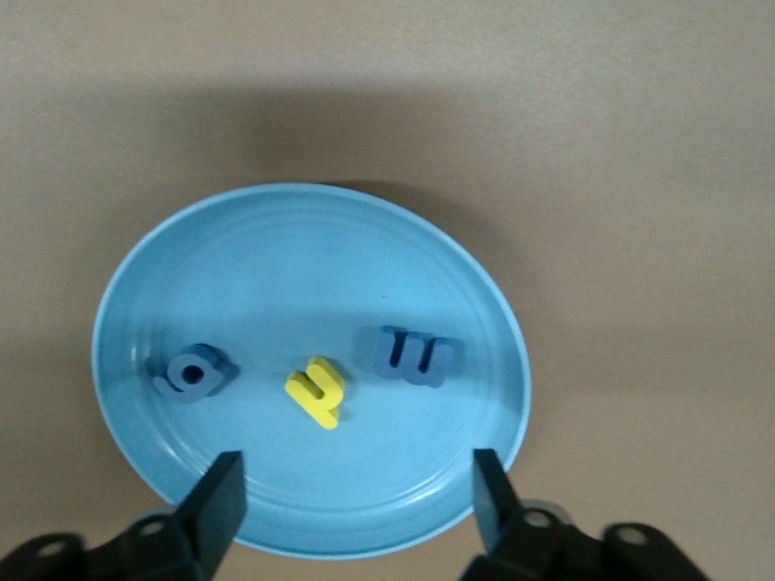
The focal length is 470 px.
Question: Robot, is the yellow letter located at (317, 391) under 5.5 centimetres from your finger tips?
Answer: nope

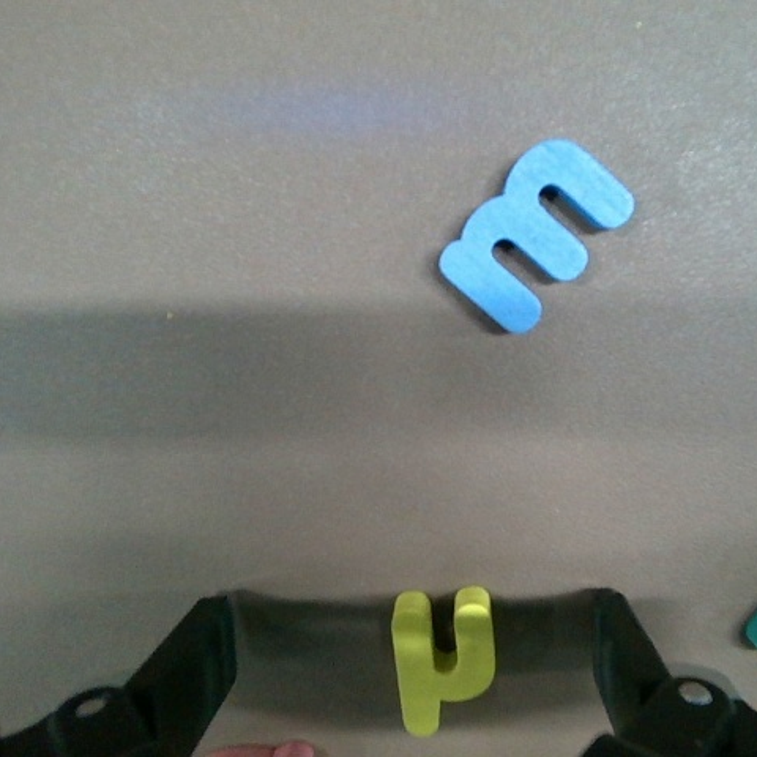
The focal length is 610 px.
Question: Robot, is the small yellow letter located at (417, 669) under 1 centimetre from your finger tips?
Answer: nope

